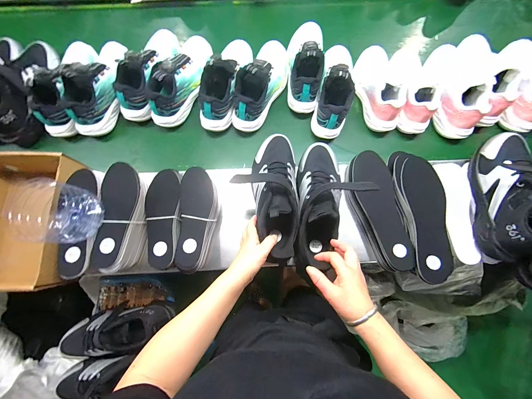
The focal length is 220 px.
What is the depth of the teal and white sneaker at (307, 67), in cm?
57.4
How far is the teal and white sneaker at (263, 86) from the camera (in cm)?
56.6
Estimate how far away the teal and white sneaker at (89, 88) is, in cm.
56.8
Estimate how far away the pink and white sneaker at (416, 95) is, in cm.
56.9
